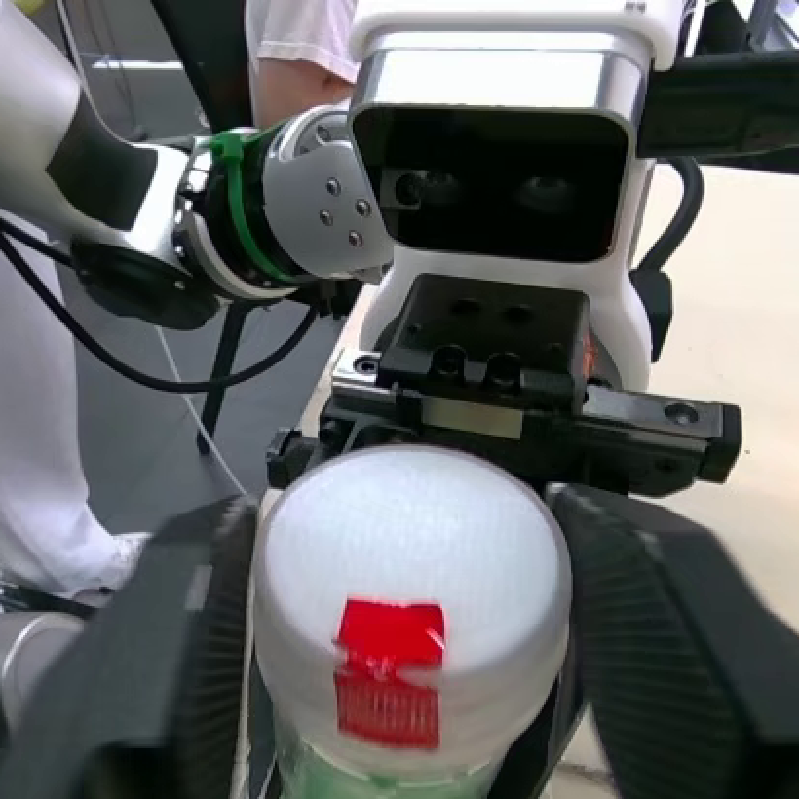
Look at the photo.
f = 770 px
Edge to edge, how wide is the white cap located at x=392, y=540?
1: 143 mm 2: 36 mm 3: 71 mm 4: 18 mm
Answer:
2
